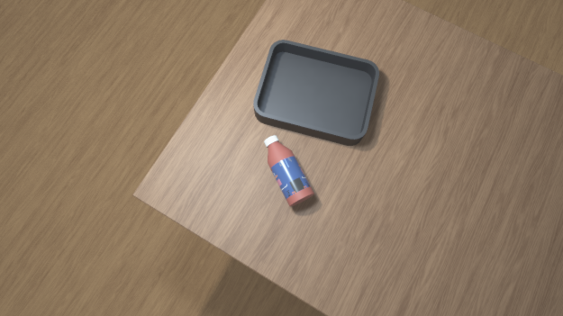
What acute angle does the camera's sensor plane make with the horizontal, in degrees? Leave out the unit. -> 14
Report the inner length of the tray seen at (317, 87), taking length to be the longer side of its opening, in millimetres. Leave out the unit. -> 233
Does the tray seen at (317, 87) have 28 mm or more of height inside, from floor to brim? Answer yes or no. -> yes
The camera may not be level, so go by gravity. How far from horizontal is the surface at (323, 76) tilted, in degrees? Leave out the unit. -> 0
